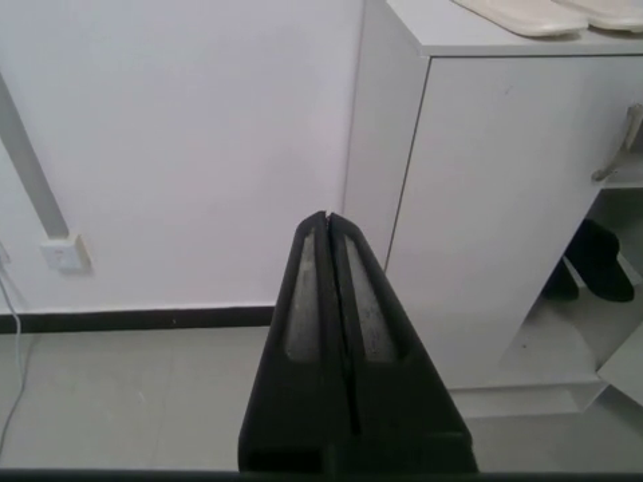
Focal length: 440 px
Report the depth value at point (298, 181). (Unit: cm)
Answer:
Estimated at 89.9 centimetres.
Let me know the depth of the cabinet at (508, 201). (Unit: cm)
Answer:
Depth: 60.0 centimetres.
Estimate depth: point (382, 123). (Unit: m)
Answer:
Roughly 0.617 metres.
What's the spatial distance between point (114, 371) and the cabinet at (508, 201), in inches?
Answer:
It's about 37.4 inches.
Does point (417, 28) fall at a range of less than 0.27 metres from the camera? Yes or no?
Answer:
No.
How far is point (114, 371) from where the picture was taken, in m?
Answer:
I'd say 1.033 metres.
